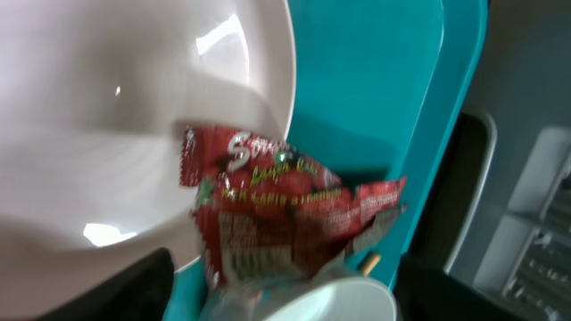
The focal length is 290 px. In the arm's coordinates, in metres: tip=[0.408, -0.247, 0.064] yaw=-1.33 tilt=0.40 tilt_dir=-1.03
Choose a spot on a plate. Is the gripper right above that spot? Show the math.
Plate: at (123, 69)
Where the gripper would land: (265, 234)
Gap right in the image ≈ -0.044 m
Gap up in the image ≈ 0.059 m
Image right, in the arm's axes = (cos(yaw), sin(yaw)) = (cos(-1.33), sin(-1.33)) = (0.238, -0.971)
Image up, in the arm's axes = (-sin(yaw), cos(yaw)) = (0.971, 0.238)
Move = gap right × image right + gap up × image up = -0.044 × (0.238, -0.971) + 0.059 × (0.971, 0.238) = (0.047, 0.057) m
Goal = tip + move = (0.408, -0.247) + (0.047, 0.057) = (0.455, -0.190) m
Distance to move = √(0.047² + 0.057²) = 0.074 m
Lined up (within 0.02 m)? 0.074 ≥ 0.02, so no
